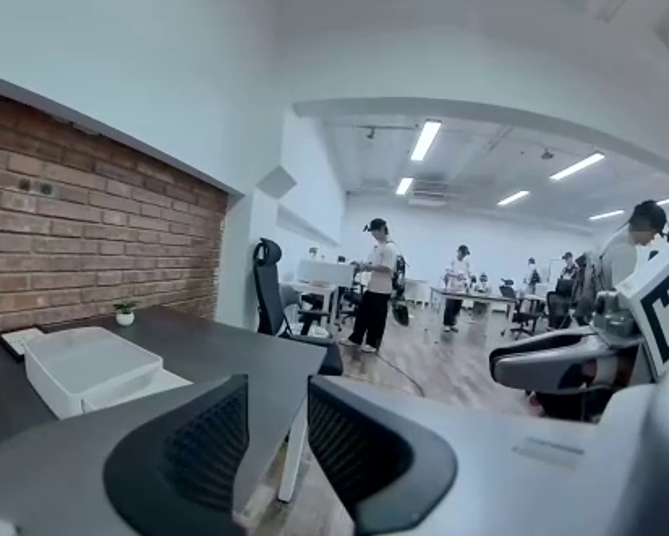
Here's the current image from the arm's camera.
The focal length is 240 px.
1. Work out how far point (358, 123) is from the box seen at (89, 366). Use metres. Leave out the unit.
3.659
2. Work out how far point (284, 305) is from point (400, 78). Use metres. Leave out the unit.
1.835
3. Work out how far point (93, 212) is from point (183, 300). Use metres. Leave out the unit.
0.664
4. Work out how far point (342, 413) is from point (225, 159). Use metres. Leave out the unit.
1.325
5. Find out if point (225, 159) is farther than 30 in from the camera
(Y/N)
Y
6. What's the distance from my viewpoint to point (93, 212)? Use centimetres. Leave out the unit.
56.2
